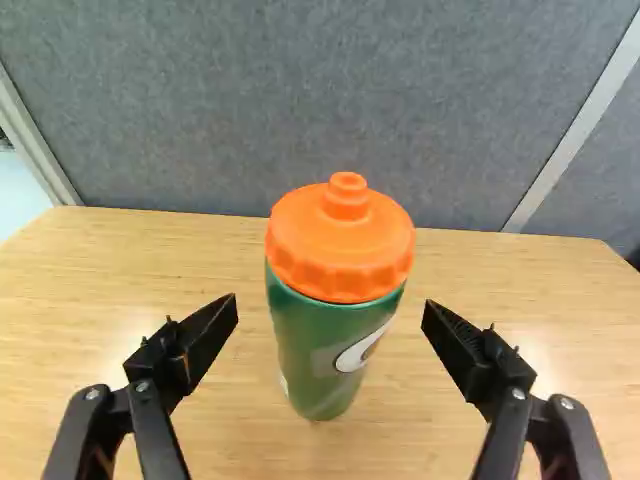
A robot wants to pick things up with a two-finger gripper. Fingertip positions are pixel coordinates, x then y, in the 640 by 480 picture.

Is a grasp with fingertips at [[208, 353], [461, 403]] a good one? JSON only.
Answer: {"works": false, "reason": "misses"}

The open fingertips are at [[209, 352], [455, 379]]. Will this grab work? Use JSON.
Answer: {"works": false, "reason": "misses"}

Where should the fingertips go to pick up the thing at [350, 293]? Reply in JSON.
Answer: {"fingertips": [[248, 236], [432, 261]]}

